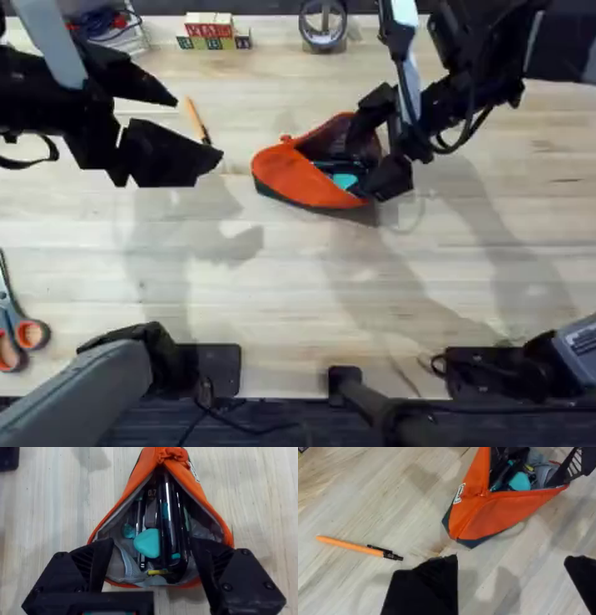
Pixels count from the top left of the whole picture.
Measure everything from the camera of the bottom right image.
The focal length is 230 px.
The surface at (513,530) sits 43.4 centimetres from the camera.
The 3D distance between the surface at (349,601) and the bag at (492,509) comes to 27.3 centimetres.
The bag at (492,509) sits 35.3 centimetres from the camera.
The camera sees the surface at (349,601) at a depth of 38.4 centimetres.
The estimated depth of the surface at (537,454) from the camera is 46.4 centimetres.
